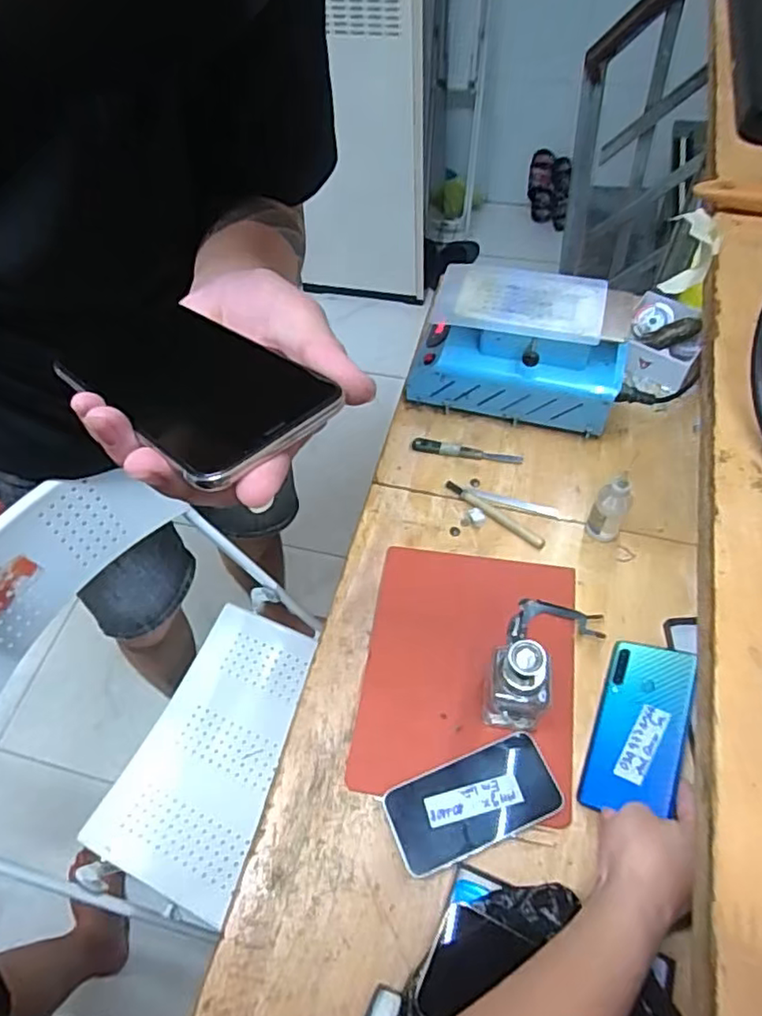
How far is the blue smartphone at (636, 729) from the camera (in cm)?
54.8
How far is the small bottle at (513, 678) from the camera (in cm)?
54.4
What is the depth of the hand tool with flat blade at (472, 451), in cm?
76.3
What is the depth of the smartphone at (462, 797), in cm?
54.4
